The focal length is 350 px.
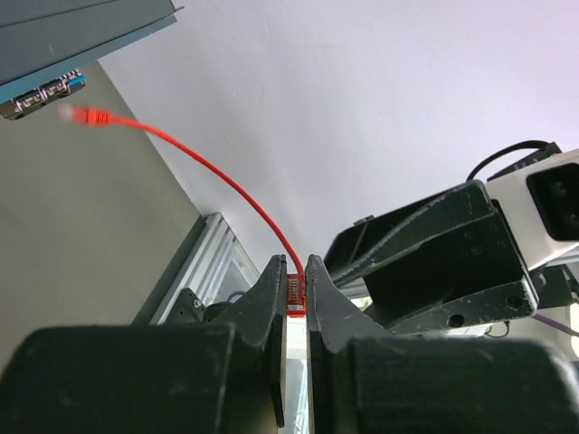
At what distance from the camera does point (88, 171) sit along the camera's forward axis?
0.503 metres

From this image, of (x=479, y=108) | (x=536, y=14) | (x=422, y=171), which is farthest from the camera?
(x=422, y=171)

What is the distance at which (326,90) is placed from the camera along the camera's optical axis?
60.8cm

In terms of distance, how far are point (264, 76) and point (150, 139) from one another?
0.241m

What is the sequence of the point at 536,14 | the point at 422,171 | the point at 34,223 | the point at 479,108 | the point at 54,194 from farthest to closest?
1. the point at 422,171
2. the point at 479,108
3. the point at 536,14
4. the point at 54,194
5. the point at 34,223

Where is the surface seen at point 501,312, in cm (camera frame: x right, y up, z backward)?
(12.0, -5.5, -20.2)

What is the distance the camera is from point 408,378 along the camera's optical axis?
0.031m

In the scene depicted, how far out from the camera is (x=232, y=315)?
84 mm

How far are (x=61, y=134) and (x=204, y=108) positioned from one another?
0.247m

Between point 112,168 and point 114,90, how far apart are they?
5.74 inches

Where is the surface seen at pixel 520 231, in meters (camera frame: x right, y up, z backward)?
(0.132, -0.008, -0.205)

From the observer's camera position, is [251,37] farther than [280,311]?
Yes

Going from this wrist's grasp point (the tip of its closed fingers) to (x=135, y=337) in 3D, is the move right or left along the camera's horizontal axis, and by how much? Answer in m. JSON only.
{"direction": "left", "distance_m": 0.016}

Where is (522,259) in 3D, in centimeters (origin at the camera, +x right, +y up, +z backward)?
(12.9, -2.4, -19.8)

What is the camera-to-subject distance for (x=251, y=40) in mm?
576

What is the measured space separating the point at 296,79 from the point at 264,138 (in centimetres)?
12.7

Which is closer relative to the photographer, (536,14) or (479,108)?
(536,14)

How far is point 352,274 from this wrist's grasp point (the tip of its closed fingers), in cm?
6.7

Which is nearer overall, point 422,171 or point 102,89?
point 102,89

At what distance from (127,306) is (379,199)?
49.6cm

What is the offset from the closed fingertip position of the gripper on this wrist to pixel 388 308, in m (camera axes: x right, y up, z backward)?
(0.057, -0.037, -0.067)

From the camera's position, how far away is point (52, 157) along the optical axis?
45.7cm

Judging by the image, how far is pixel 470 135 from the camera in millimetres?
620

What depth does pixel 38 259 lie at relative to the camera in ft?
1.343

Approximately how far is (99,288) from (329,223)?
0.459 m

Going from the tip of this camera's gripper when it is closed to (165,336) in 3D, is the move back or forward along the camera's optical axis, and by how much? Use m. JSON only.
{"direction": "back", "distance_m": 0.115}

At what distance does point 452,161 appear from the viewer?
65.4cm
